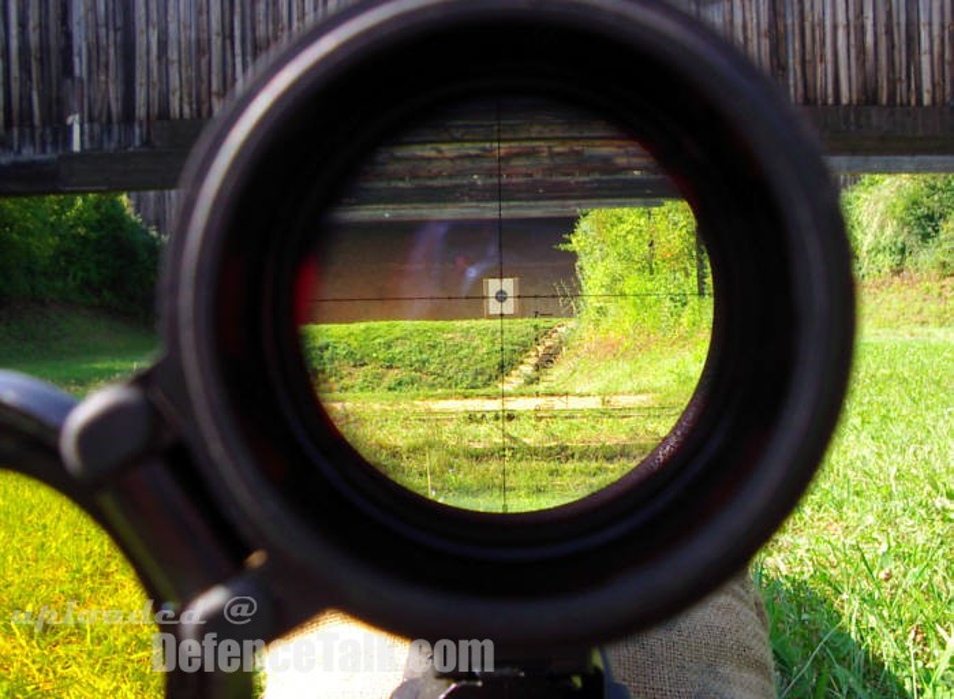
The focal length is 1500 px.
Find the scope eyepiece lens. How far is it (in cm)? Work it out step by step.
Position in the image: (507, 305)
Opposite edges: (380, 468), (629, 137)
Apparent size = √((629 − 380)² + (468 − 137)²) = 414 px
True size ≈ 3.5 cm
Distance = focal length × true size / apparent size = 1500 × 3.5 / 414 = 12.7 cm
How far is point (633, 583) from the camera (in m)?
0.09
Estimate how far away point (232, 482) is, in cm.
9.1
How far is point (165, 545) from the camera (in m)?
0.10
